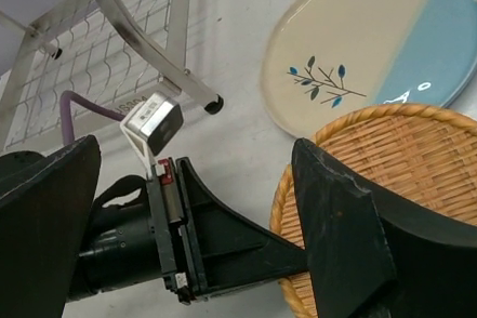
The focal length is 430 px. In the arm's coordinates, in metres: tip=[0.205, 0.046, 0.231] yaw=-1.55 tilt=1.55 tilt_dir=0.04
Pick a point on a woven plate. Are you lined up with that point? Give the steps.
Woven plate: at (429, 154)
Spot straight below the gripper: (389, 278)
Gap right in the image ≈ 0.050 m
Gap up in the image ≈ 0.075 m
Image right, in the arm's axes = (cos(yaw), sin(yaw)) = (cos(-1.55), sin(-1.55)) = (0.021, -1.000)
Image up, in the arm's axes = (-sin(yaw), cos(yaw)) = (1.000, 0.021)
Move = gap right × image right + gap up × image up = 0.050 × (0.021, -1.000) + 0.075 × (1.000, 0.021) = (0.076, -0.048) m
Target = tip + move = (0.205, 0.046) + (0.076, -0.048) = (0.281, -0.002) m
Length of the move = √(0.076² + (-0.048)²) = 0.090 m
Lined up (within 0.02 m)? 0.090 ≥ 0.02, so no
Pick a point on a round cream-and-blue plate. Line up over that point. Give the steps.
Round cream-and-blue plate: at (391, 29)
Spot straight below the gripper: (389, 278)
Gap right in the image ≈ 0.052 m
Gap up in the image ≈ 0.205 m
Image right, in the arm's axes = (cos(yaw), sin(yaw)) = (cos(-1.55), sin(-1.55)) = (0.021, -1.000)
Image up, in the arm's axes = (-sin(yaw), cos(yaw)) = (1.000, 0.021)
Move = gap right × image right + gap up × image up = 0.052 × (0.021, -1.000) + 0.205 × (1.000, 0.021) = (0.206, -0.048) m
Target = tip + move = (0.205, 0.046) + (0.206, -0.048) = (0.411, -0.002) m
Length of the move = √(0.206² + (-0.048)²) = 0.212 m
Lined up before the move (within 0.02 m)? 0.212 ≥ 0.02, so no
